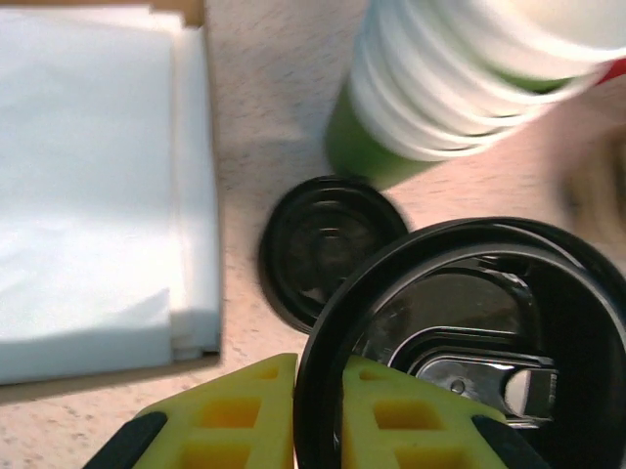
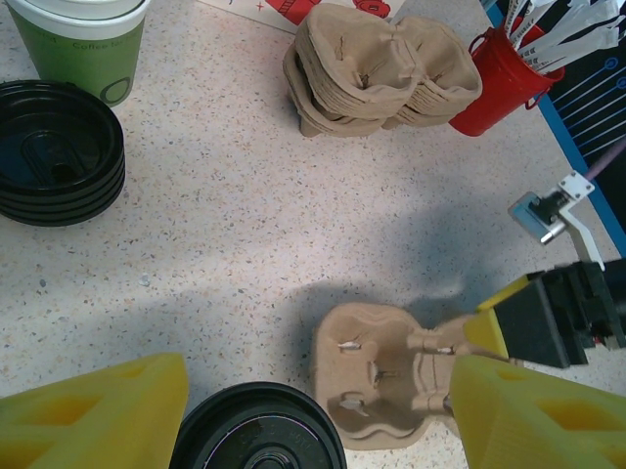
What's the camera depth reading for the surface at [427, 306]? about 382 mm
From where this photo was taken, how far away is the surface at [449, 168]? about 476 mm
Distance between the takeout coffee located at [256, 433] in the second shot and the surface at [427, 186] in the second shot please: about 353 mm
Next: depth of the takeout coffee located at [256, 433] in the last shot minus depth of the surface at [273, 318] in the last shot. about -147 mm
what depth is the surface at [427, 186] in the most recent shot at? about 447 mm
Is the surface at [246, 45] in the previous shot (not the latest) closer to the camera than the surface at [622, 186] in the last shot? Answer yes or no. yes
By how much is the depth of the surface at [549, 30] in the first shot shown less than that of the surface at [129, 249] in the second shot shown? 179 mm
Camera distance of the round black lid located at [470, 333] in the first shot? about 107 mm
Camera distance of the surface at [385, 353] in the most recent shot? about 321 mm
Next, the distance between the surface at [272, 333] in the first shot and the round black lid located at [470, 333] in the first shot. about 160 mm
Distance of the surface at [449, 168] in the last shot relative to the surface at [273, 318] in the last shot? about 302 mm
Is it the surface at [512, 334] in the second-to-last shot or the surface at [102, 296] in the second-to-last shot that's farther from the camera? the surface at [102, 296] in the second-to-last shot
